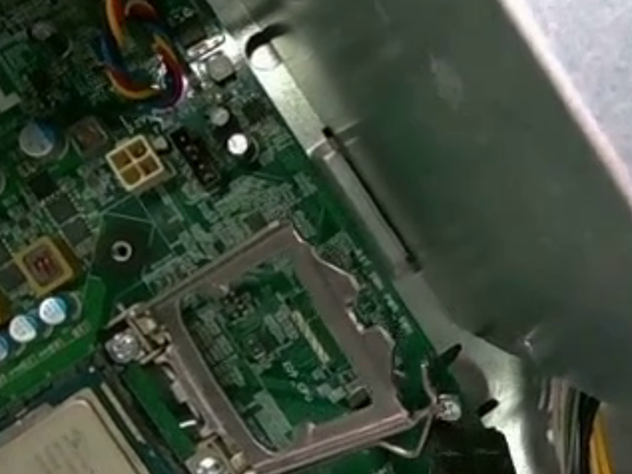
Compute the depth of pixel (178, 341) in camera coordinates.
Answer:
19.7cm.
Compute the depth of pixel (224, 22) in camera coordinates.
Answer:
20.7cm.
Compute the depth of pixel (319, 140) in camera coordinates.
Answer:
20.6cm.
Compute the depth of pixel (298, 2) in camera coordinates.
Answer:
13.9cm.
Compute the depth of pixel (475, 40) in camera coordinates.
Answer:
6.7cm.
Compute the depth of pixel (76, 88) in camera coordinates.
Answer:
19.8cm.
